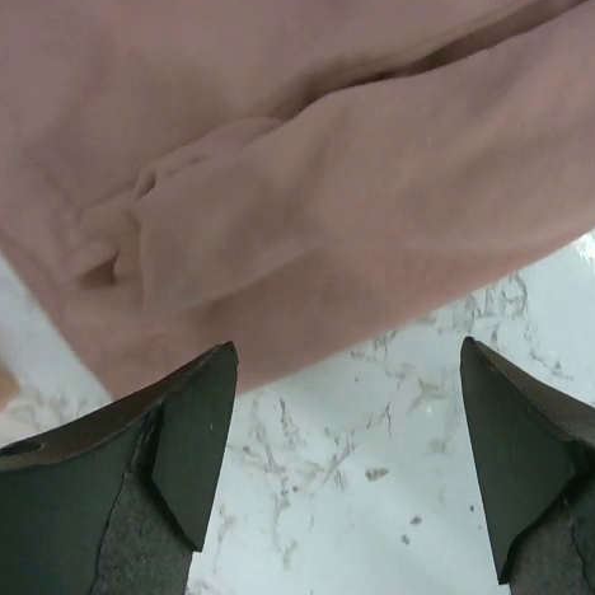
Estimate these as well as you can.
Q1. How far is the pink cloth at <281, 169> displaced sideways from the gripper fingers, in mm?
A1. About 21 mm left.

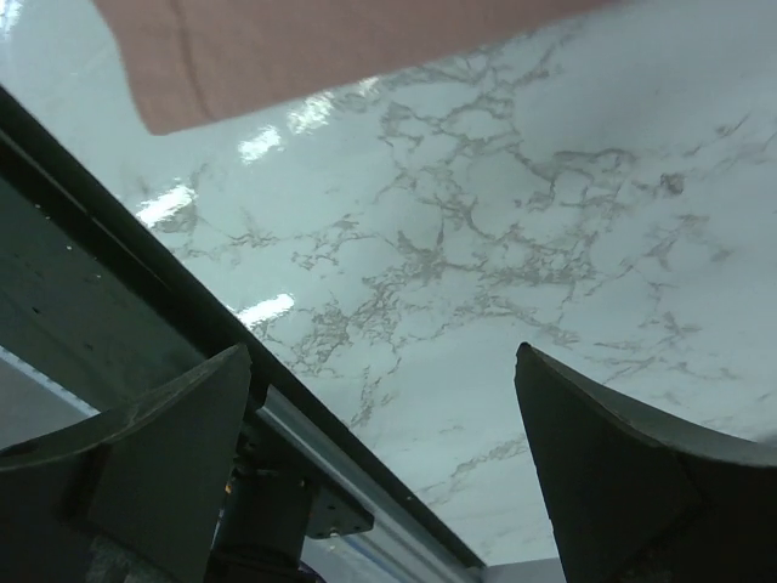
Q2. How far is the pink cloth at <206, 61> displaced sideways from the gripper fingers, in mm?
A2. About 66 mm left.

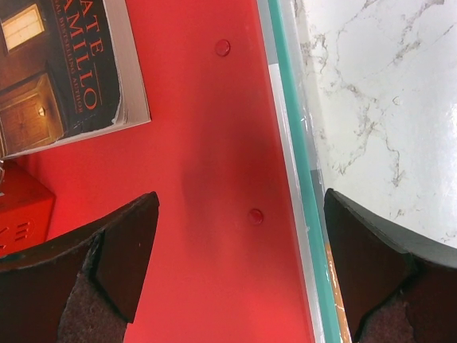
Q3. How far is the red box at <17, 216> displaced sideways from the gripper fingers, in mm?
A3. About 158 mm left.

